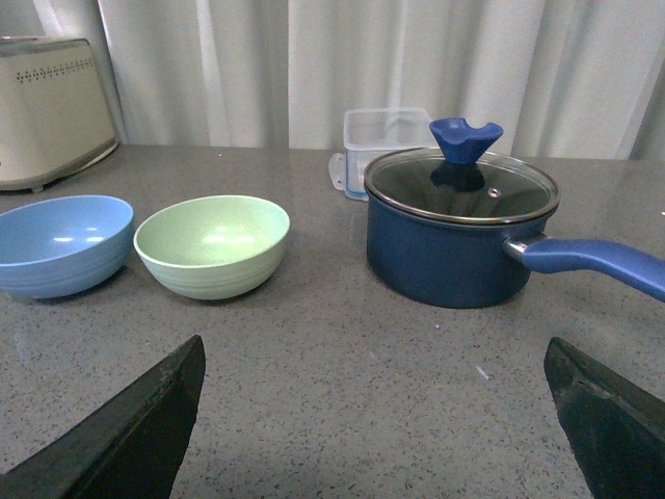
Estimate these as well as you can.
How far past the fingertips, in the pointing direction, is the blue bowl at <63, 244>?
A. 684 millimetres
B. 187 millimetres
C. 288 millimetres
D. 444 millimetres

C.

Which way should I jog the tool to line it up with the blue bowl at <63, 244>, left or right?
A. right
B. left

B.

Please estimate the fingertips' distance from the green bowl at <211, 248>.
A. 344 millimetres
B. 98 millimetres
C. 643 millimetres
D. 184 millimetres

A.

